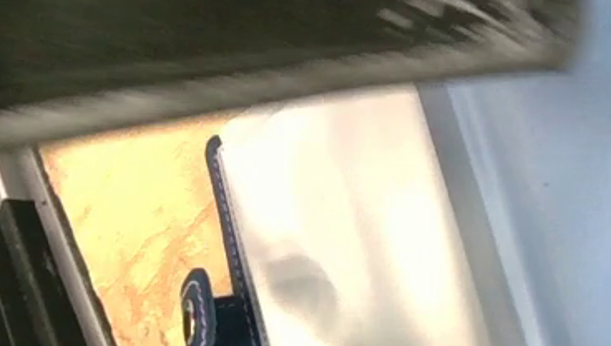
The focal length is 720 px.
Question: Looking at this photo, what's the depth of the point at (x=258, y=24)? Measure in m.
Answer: 0.081 metres.

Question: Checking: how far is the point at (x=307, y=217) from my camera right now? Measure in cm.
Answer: 16.7 centimetres.

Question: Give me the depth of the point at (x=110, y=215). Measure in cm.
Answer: 24.9 centimetres.

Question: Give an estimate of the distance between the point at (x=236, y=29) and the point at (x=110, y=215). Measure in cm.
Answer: 18.2 centimetres.

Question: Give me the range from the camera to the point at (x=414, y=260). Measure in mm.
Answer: 147 millimetres.

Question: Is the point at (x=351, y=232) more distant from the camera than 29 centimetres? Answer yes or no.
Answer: No.

